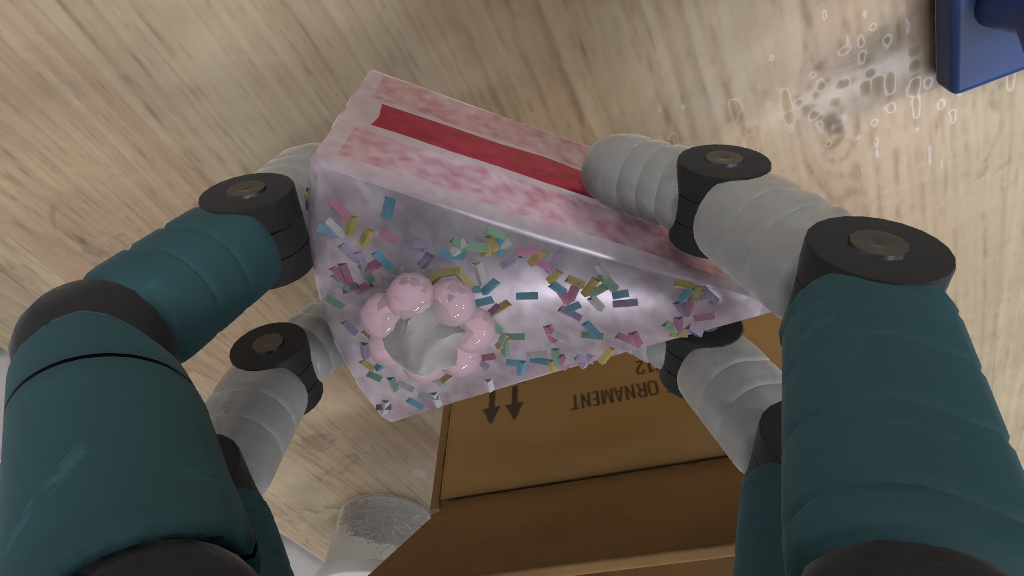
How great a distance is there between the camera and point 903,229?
0.262 feet

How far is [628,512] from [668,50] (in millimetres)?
166

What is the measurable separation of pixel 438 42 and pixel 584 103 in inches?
2.44

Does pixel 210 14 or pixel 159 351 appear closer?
pixel 159 351

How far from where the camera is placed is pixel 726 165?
0.101 metres

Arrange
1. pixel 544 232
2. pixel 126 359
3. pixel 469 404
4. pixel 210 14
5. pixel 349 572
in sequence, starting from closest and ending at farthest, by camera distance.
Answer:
pixel 126 359
pixel 544 232
pixel 210 14
pixel 469 404
pixel 349 572

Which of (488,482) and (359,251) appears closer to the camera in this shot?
(359,251)

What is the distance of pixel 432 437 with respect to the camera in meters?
0.387

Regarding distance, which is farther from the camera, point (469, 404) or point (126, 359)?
point (469, 404)

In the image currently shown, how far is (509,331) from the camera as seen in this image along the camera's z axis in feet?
0.393

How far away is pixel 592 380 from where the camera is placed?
24.8 cm

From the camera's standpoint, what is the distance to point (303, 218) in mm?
107

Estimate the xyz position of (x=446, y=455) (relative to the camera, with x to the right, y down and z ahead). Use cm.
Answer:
(-2.7, 7.0, 24.3)

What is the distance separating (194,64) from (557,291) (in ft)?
0.648

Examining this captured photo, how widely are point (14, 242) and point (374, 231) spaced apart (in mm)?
286

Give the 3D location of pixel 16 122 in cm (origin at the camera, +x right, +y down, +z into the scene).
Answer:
(-20.9, -7.0, 24.5)

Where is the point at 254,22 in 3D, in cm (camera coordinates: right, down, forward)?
(-9.6, -9.9, 21.7)

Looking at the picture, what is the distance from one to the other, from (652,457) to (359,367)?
0.421 ft

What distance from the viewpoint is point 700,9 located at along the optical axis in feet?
0.694

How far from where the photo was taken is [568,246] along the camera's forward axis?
0.106 m

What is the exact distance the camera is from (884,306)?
65mm

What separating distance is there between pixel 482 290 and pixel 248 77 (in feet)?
0.576

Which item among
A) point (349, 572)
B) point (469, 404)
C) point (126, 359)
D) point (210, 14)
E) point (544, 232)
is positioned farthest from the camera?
point (349, 572)
